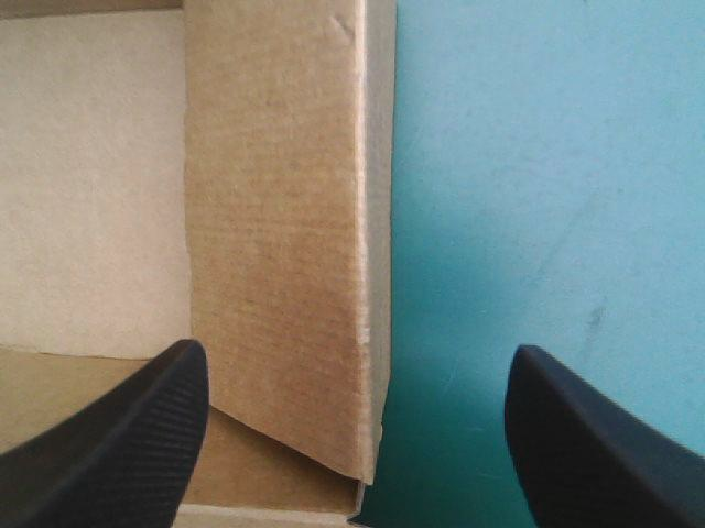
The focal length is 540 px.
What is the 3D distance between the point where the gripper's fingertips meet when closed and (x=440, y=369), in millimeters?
147

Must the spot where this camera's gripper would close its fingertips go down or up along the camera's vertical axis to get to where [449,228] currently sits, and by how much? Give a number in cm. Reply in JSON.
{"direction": "up", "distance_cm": 3.7}

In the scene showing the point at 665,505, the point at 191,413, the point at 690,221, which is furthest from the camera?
the point at 690,221

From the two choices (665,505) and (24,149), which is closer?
(665,505)

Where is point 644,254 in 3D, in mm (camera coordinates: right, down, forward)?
(132, 7, 246)

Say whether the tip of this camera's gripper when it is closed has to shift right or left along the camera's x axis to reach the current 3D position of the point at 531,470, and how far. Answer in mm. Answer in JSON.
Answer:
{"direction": "right", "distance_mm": 34}

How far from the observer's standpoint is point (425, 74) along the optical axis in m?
0.261

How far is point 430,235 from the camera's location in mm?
260

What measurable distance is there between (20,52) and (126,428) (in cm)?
27.7

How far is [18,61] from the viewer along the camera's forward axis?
28.7cm

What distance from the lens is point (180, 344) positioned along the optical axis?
0.377 ft

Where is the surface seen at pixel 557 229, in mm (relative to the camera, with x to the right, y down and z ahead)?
(95, -4, 252)

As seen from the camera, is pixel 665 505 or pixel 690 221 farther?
pixel 690 221

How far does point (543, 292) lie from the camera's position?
0.253 metres

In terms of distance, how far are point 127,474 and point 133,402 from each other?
0.011 meters

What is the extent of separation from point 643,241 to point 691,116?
5.9 centimetres

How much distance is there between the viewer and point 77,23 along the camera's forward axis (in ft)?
0.925

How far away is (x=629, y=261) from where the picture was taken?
0.247 metres

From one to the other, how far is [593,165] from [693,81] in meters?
0.055

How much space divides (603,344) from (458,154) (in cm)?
10.9

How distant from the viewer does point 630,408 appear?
0.812 feet

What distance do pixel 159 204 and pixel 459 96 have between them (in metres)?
0.158

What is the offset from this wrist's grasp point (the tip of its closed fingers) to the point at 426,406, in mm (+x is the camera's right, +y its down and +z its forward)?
(35, 48, 139)

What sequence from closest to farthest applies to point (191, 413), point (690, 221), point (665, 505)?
point (665, 505), point (191, 413), point (690, 221)

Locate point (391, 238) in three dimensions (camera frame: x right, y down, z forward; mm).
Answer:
(20, 0, 263)

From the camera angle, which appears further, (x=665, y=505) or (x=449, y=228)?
(x=449, y=228)

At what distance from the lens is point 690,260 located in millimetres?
243
